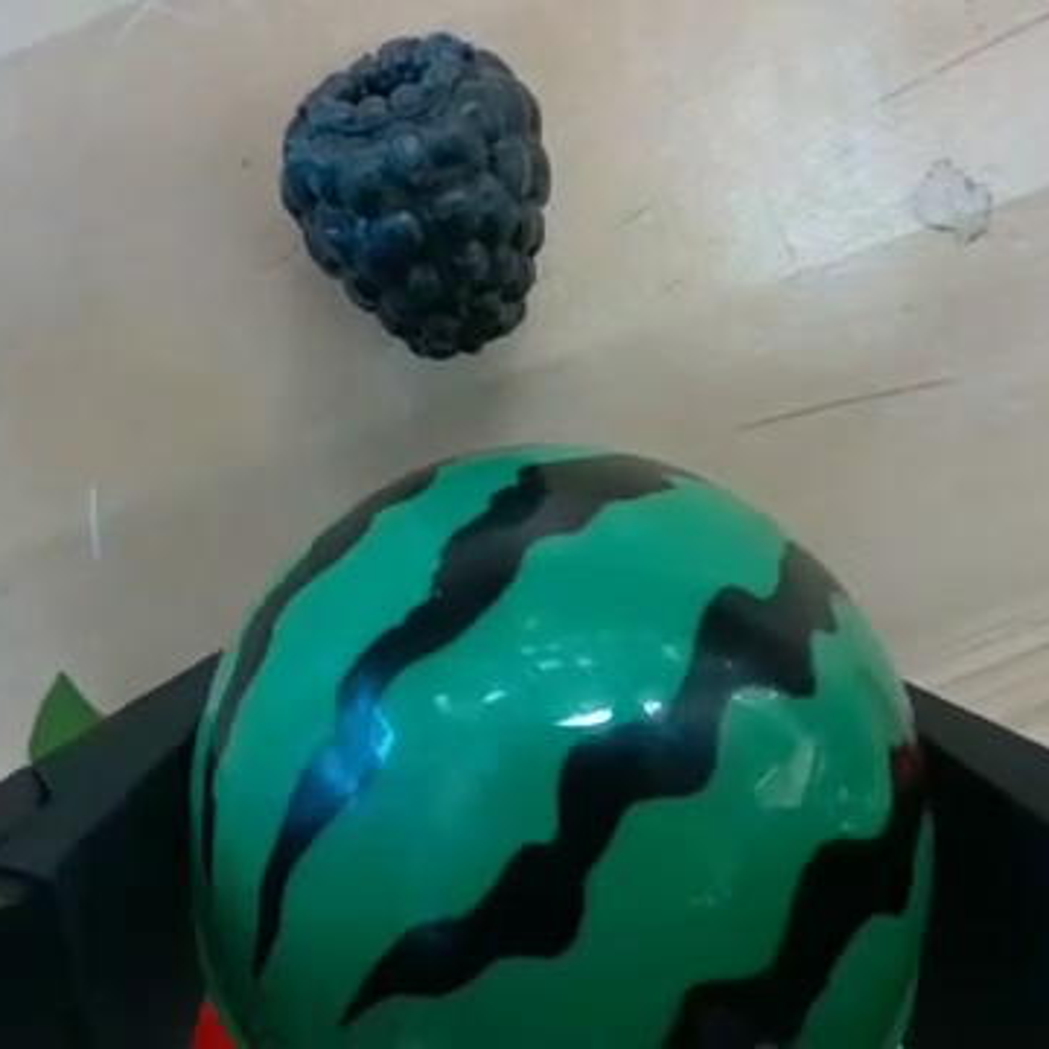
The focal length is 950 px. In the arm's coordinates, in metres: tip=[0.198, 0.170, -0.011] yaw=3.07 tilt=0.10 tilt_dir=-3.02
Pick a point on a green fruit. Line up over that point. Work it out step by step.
Green fruit: pixel (563, 826)
Where the gripper would land: (546, 697)
Offset right in the picture ≈ -0.007 m
Offset up in the picture ≈ 0.015 m (as if seen from straight overhead; perspective puts the point's pixel below the landing spot)
Picture right, in the arm's axes = (cos(yaw), sin(yaw)) = (cos(3.07), sin(3.07)) = (-0.997, 0.072)
Picture up, in the arm's axes = (-sin(yaw), cos(yaw)) = (-0.072, -0.997)
Move = offset right · picture right + offset up · picture up = -0.007 · (-0.997, 0.072) + 0.015 · (-0.072, -0.997) = (0.006, -0.015) m
Target = tip + move = (0.198, 0.170) + (0.006, -0.015) = (0.204, 0.155) m
Length of the move = √(0.006² + (-0.015)²) = 0.016 m
Lined up before the move (within 0.02 m)? 0.016 < 0.02, so yes
